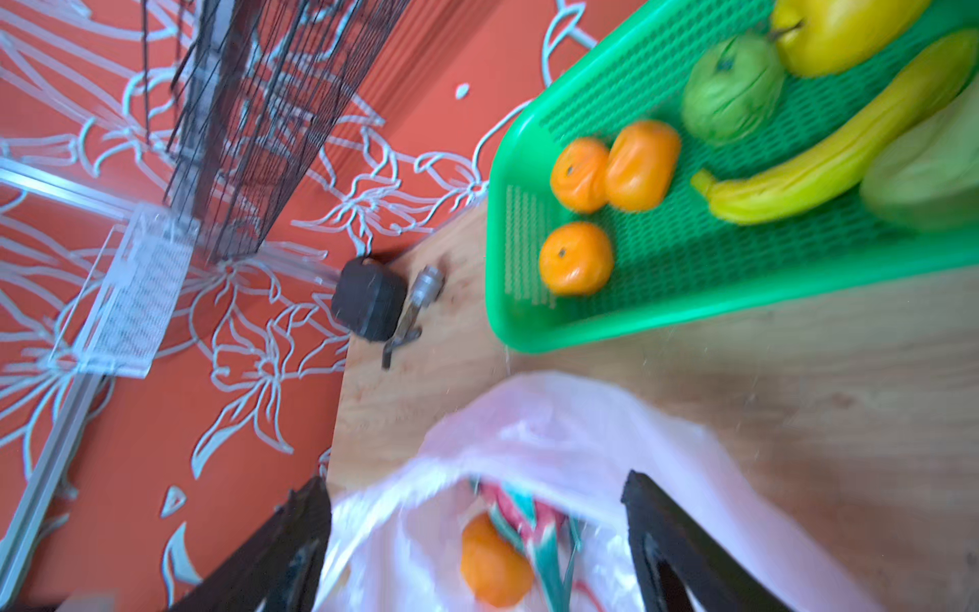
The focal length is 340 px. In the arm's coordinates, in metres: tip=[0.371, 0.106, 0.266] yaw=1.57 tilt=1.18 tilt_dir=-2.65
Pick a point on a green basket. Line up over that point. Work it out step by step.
Green basket: at (698, 266)
Where the gripper would land: (741, 486)
Gap right in the image: about 0.020 m (as if seen from straight overhead; perspective puts the point's pixel left of the landing spot)
Gap up in the image: about 0.158 m
Image right, in the arm's axes = (cos(yaw), sin(yaw)) = (cos(1.57), sin(1.57)) = (0.001, 1.000)
Image up, in the arm's axes = (-sin(yaw), cos(yaw)) = (-1.000, 0.001)
Move = gap right * image right + gap up * image up = 0.020 * (0.001, 1.000) + 0.158 * (-1.000, 0.001) = (-0.158, 0.020) m
Goal = tip + move = (0.371, 0.106) + (-0.158, 0.020) = (0.213, 0.126) m
Length of the move = sqrt((-0.158)^2 + 0.020^2) = 0.159 m
Lined up to begin with (within 0.02 m)? 0.159 >= 0.02, so no
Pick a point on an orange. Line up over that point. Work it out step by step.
Orange: at (576, 251)
Where the gripper would land: (741, 486)
Gap right in the image: about -0.063 m
Gap up in the image: about 0.192 m
Image right, in the arm's axes = (cos(yaw), sin(yaw)) = (cos(1.57), sin(1.57)) = (0.001, 1.000)
Image up, in the arm's axes = (-sin(yaw), cos(yaw)) = (-1.000, 0.001)
Move = gap right * image right + gap up * image up = -0.063 * (0.001, 1.000) + 0.192 * (-1.000, 0.001) = (-0.192, -0.063) m
Goal = tip + move = (0.371, 0.106) + (-0.192, -0.063) = (0.179, 0.043) m
Length of the move = sqrt((-0.192)^2 + (-0.063)^2) = 0.202 m
Lined up to begin with (within 0.02 m)? 0.202 >= 0.02, so no
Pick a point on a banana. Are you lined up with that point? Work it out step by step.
Banana: at (783, 192)
Where the gripper would land: (741, 486)
Gap right in the image: about 0.088 m
Gap up in the image: about 0.170 m
Image right, in the arm's axes = (cos(yaw), sin(yaw)) = (cos(1.57), sin(1.57)) = (0.001, 1.000)
Image up, in the arm's axes = (-sin(yaw), cos(yaw)) = (-1.000, 0.001)
Move = gap right * image right + gap up * image up = 0.088 * (0.001, 1.000) + 0.170 * (-1.000, 0.001) = (-0.170, 0.088) m
Goal = tip + move = (0.371, 0.106) + (-0.170, 0.088) = (0.201, 0.194) m
Length of the move = sqrt((-0.170)^2 + 0.088^2) = 0.191 m
Lined up (within 0.02 m)? 0.191 >= 0.02, so no
